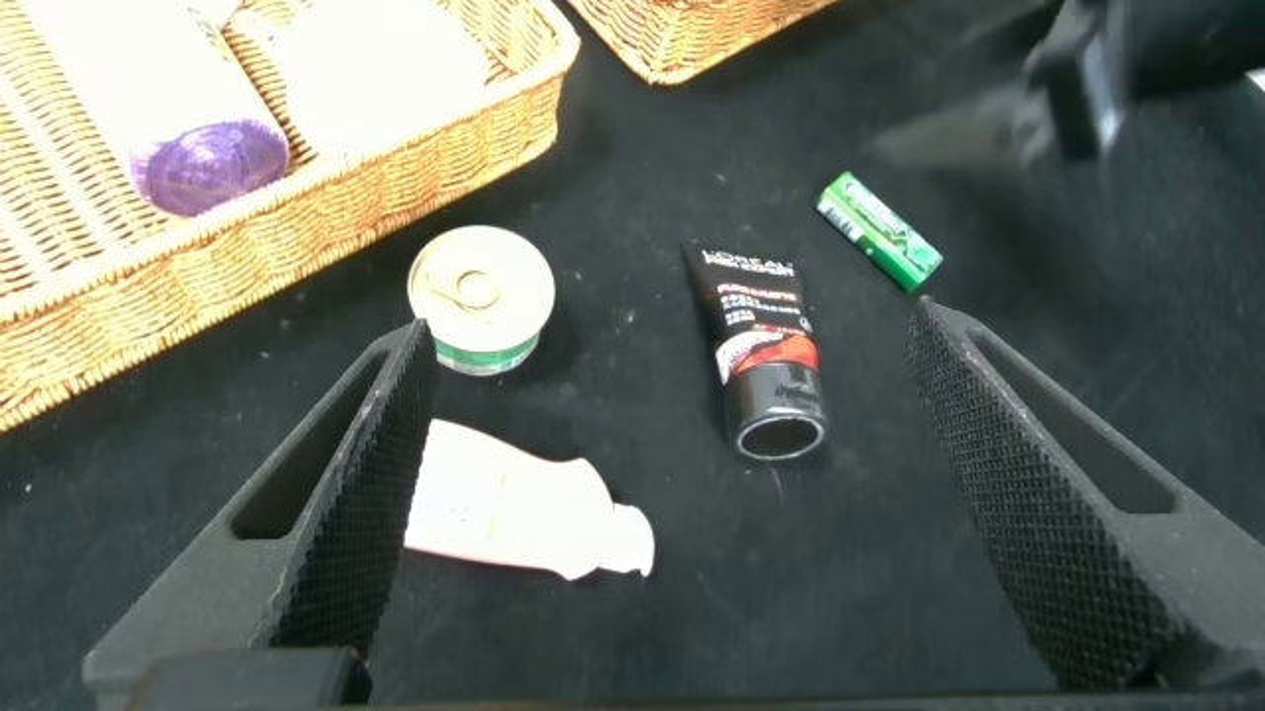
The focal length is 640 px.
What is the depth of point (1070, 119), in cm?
25.5
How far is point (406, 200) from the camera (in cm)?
32.0
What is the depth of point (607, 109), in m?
0.403
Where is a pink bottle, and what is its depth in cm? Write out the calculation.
Position in the image: (516, 518)
Opposite edges: (524, 567), (548, 461)
Apparent size = √((548 − 524)² + (567 − 461)²) = 109 px
Actual size ≈ 4.5 cm
Distance = focal length × actual size ÷ apparent size = 640 × 4.5 ÷ 109 = 26.4 cm
